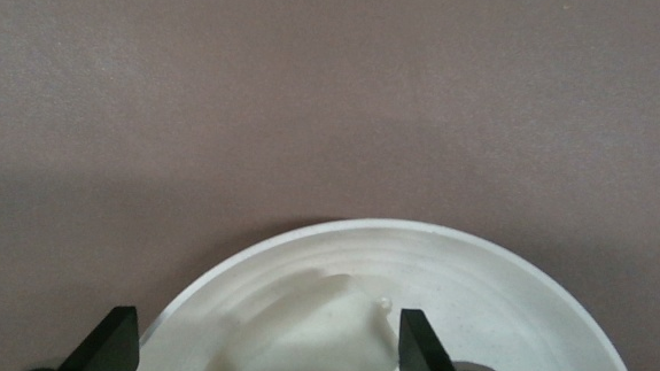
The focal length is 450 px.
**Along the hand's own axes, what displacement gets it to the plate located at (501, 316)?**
3.6 inches to the right, 0.1 inches up and 0.5 inches forward.

